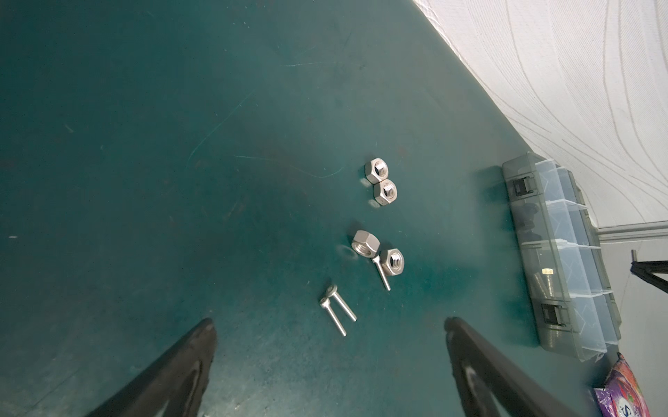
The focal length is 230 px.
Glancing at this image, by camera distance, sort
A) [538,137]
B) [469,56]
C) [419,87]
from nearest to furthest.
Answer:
[419,87], [469,56], [538,137]

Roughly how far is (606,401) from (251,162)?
67.5 centimetres

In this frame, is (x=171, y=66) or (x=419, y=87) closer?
(x=171, y=66)

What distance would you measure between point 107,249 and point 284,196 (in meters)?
0.11

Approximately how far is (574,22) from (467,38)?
14.5 centimetres

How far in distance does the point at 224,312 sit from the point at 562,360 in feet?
1.69

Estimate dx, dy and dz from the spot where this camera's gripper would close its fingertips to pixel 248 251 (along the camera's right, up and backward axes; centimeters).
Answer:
(-6.0, 1.6, -8.1)

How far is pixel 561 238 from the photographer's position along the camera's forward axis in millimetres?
354

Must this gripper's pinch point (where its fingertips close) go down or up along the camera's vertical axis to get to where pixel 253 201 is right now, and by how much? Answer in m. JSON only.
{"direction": "up", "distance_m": 0.051}

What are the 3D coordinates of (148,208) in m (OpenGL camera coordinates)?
(-0.117, -0.004, -0.150)

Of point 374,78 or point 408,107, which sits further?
point 408,107

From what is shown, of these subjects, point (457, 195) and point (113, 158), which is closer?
point (113, 158)

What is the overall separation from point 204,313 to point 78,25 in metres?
0.20

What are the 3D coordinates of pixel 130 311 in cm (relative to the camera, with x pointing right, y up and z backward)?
(-11.5, -5.9, -13.5)

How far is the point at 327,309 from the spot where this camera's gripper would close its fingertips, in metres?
0.10

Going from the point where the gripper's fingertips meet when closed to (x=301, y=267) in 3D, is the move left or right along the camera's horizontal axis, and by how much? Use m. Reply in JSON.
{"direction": "left", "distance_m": 0.023}

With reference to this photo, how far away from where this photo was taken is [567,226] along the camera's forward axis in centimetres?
37.0

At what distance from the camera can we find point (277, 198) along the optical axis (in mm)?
195

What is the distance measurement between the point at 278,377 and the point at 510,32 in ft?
1.87

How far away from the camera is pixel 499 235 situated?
0.36 meters

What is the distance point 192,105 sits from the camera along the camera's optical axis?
17.8 centimetres

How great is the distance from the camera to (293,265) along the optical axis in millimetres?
190

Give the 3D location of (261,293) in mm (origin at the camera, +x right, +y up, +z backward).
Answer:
(-51, -63, -172)

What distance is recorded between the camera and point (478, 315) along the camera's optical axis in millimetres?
293

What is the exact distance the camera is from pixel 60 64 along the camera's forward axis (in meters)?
0.14

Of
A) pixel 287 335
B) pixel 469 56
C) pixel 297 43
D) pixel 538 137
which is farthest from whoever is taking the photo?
pixel 538 137

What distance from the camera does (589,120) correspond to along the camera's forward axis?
0.46m
